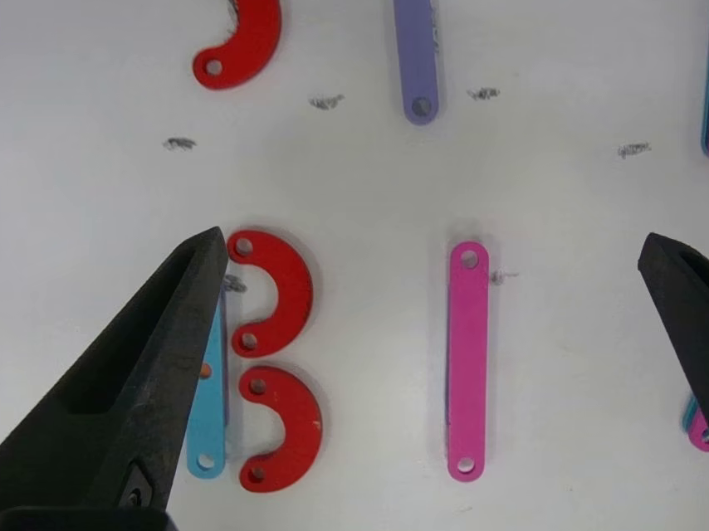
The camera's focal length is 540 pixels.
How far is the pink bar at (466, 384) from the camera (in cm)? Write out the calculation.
Real span ≈ 13.0 cm
Opposite edges: (465, 481), (469, 241)
Span in the image = √((469 − 465)² + (481 − 241)²) = 240 px
Distance = focal length × real span ÷ span in the image = 540 × 13.0 ÷ 240 = 29.2 cm
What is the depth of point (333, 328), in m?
0.293
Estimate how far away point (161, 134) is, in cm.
28.0
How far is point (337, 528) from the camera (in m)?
0.305
